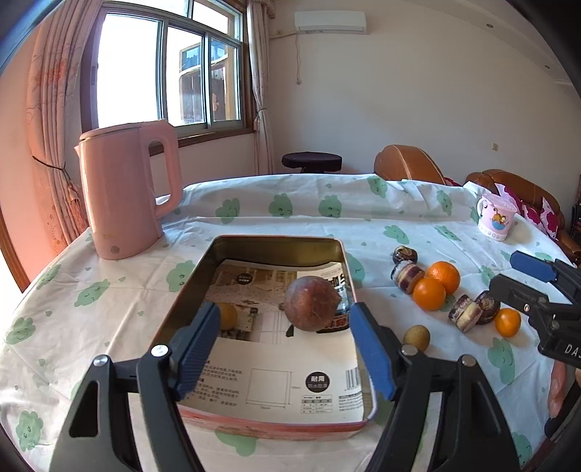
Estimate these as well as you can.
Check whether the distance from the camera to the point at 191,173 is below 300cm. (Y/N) Y
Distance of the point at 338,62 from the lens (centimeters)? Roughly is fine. It's roughly 175cm from the lens.
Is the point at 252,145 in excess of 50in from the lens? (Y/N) Y
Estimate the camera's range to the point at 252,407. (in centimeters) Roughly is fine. The point at 252,407 sits about 13cm away.
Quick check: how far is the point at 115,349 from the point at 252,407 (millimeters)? Looks like 151mm.
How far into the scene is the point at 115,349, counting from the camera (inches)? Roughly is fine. Somewhere near 6in.
